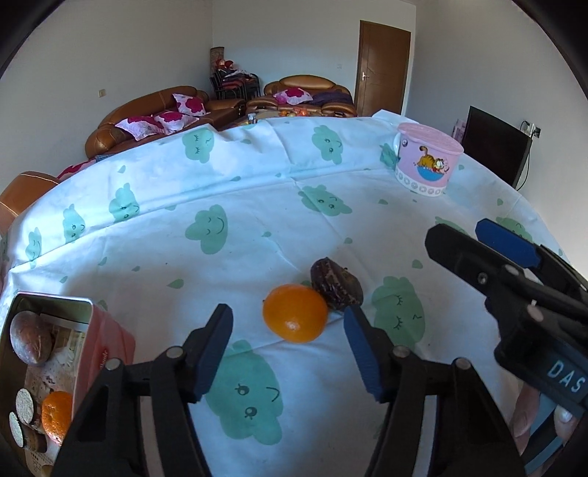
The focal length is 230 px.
Would the orange at pixel [294, 310] go between two walls 18 mm apart?

no

How far back from the lens is the dark brown wrinkled fruit at pixel [340, 288]?

roughly 132 mm

